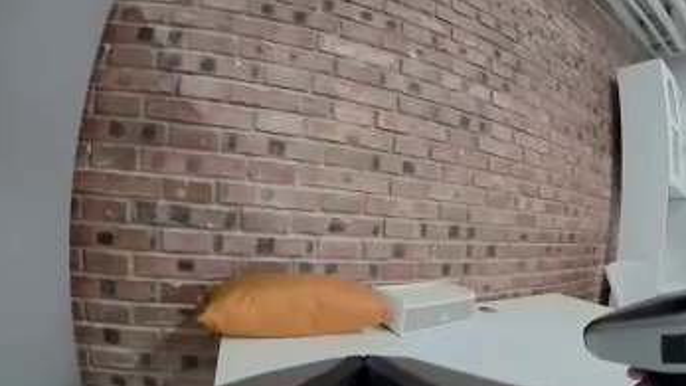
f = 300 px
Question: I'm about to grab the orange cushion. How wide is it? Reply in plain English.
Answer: The orange cushion has a width of 0.118 metres.

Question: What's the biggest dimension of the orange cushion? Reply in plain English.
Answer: At its longest, the orange cushion measures roughly 0.349 metres.

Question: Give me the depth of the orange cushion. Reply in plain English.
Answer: As far as I can tell, the orange cushion is 0.523 metres from the camera.

